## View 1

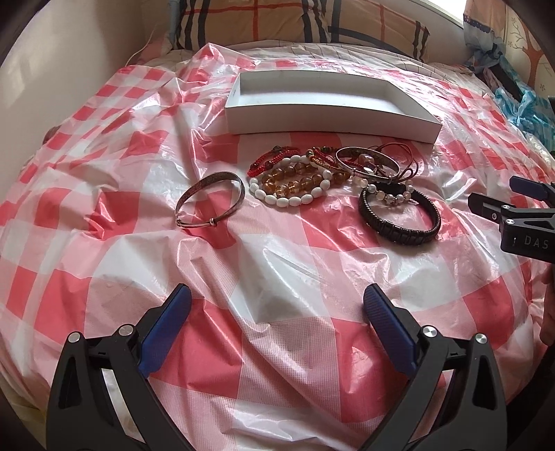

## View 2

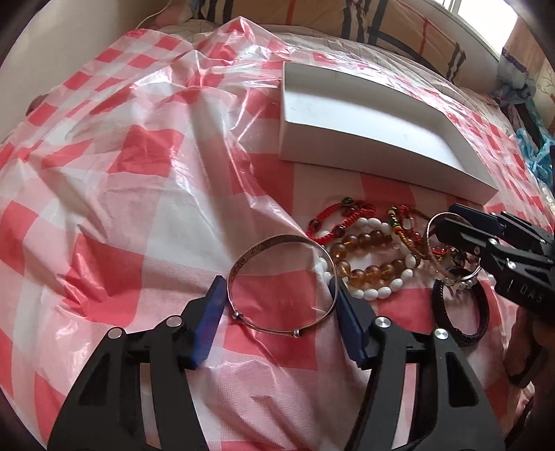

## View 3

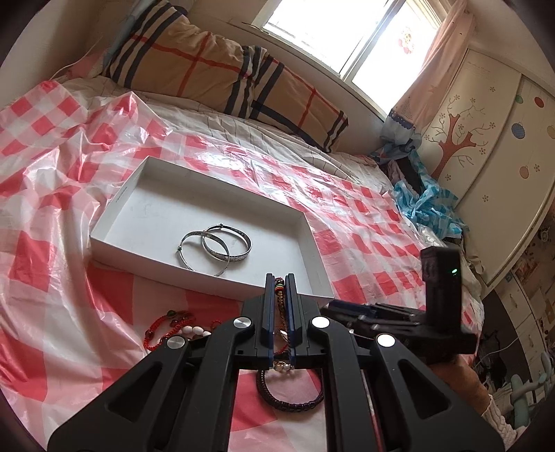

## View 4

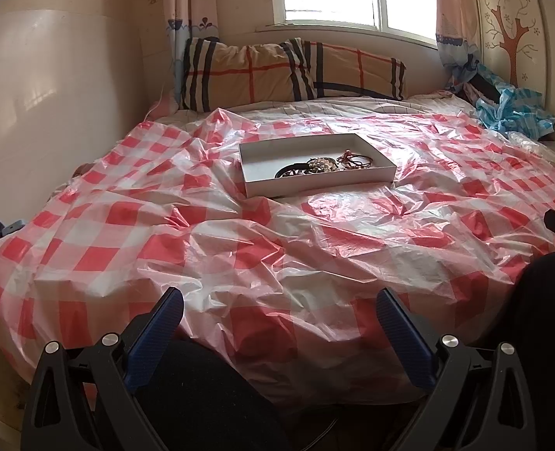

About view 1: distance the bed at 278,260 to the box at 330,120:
18.0 cm
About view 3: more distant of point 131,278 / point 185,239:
point 185,239
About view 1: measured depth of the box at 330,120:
21.6 cm
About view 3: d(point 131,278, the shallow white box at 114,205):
9.2 cm
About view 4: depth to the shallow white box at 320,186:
40.3 cm
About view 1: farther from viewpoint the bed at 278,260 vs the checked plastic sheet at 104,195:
the checked plastic sheet
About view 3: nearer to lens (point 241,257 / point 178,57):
point 241,257
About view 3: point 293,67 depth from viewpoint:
84.9 cm
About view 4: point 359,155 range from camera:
51.7 cm
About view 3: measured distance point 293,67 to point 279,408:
119.3 cm
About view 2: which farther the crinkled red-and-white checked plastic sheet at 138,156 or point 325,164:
point 325,164
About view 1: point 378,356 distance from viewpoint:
8.2 cm
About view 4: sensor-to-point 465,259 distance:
20.2 cm
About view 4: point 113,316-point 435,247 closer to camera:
point 113,316
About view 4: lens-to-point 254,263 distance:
24.7 cm
